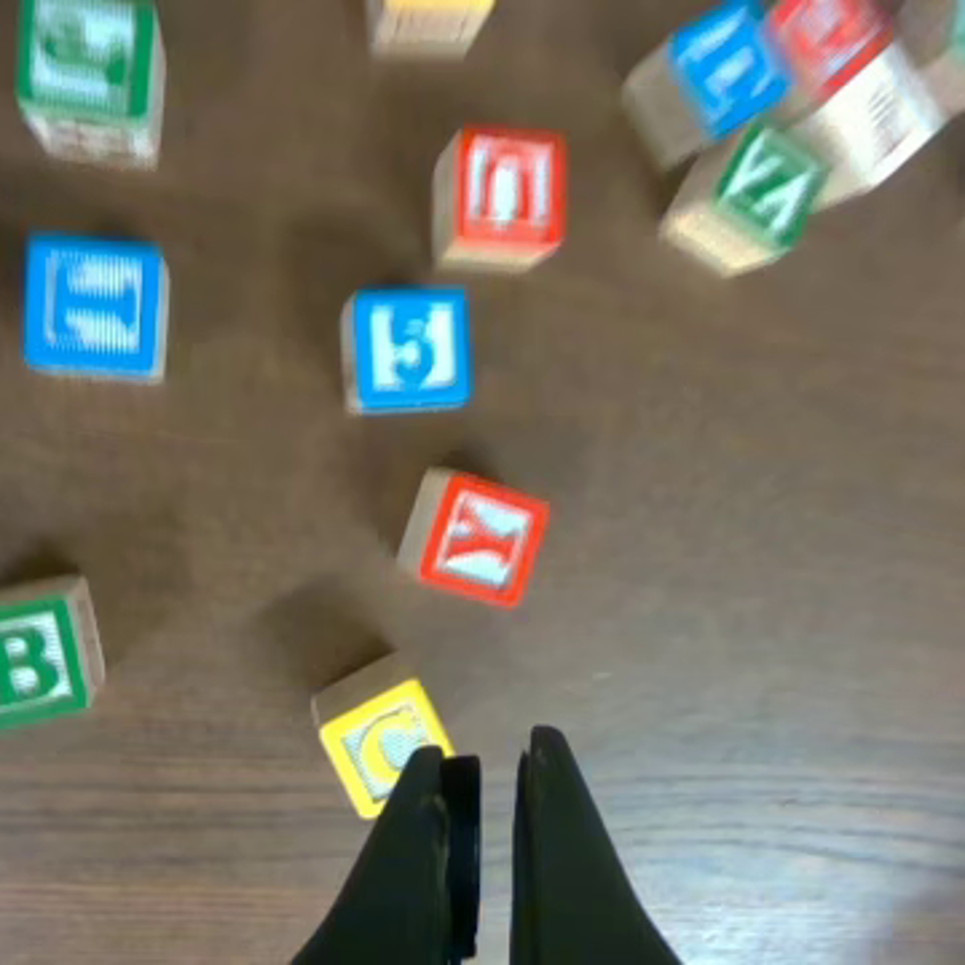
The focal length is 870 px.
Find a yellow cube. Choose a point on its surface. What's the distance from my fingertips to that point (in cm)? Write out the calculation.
Where the fingertips would meet: at (456, 792), depth ≈ 9.5 cm
Yellow cube: at (376, 719), depth ≈ 23.6 cm
Forward = object depth − fingertip depth = 23.6 − 9.5 = 14.1 cm
Right of the fingertips ≈ -2.3 cm
Down from the fingertips ≈ 3.0 cm
Total distance = √(forward² + right² + down²) = √(14.1² + (-2.3)² + 3.0²) = 14.6 cm
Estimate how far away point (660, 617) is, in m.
0.29
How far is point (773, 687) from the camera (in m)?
0.30
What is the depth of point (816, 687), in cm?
30.3
